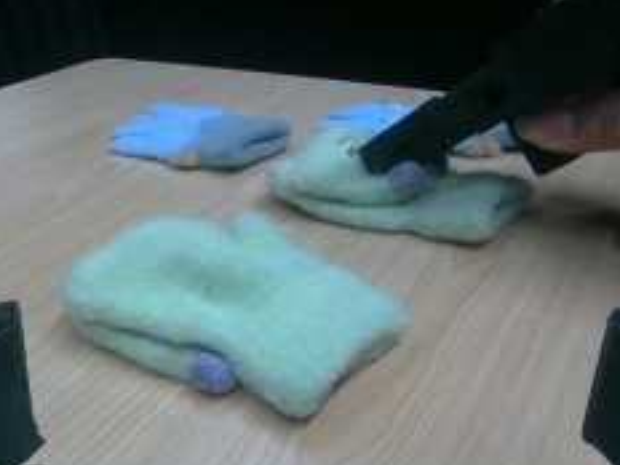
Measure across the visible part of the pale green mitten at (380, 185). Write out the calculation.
Real span ≈ 10.6 cm
Edge pixels: (287, 157), (504, 224)
Span in the image = √((504 - 287)² + (224 - 157)²) = 227 px
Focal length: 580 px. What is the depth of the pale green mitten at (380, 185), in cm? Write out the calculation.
Distance = focal length · real span / span in the image = 580 · 10.6 / 227 = 27.1 cm
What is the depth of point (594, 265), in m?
0.238
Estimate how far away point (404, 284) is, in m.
0.235
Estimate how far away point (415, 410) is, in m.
0.178
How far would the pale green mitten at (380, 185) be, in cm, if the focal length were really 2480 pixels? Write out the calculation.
Distance = focal length · real span / span in the image = 2480 · 10.6 / 227 = 115.8 cm
